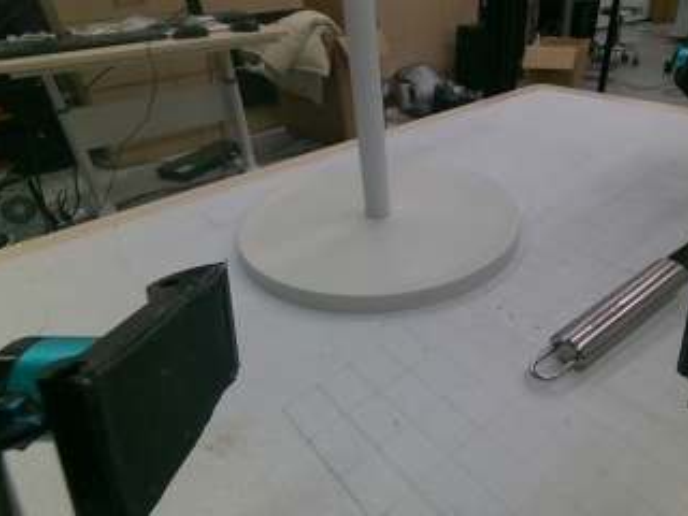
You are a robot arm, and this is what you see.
In reality, the handle at <598, 327> is 21 mm wide.
The handle at <598, 327> lies at roughly 241 mm from the camera.
